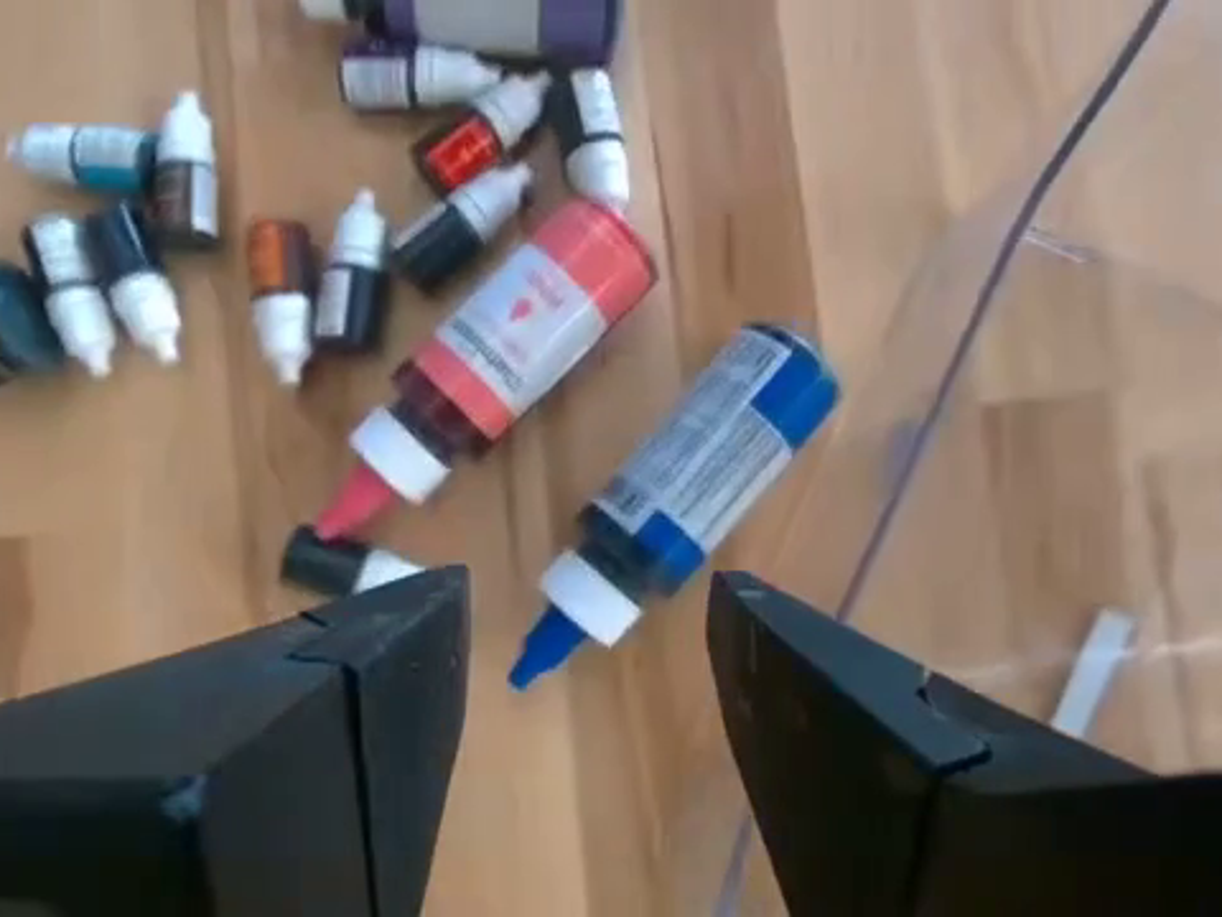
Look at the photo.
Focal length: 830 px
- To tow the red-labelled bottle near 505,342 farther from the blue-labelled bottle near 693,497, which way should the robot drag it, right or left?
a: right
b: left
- b
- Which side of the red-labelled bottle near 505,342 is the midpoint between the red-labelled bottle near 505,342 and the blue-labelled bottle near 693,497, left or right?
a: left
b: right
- b
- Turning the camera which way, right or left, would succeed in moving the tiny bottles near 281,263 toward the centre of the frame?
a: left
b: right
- a
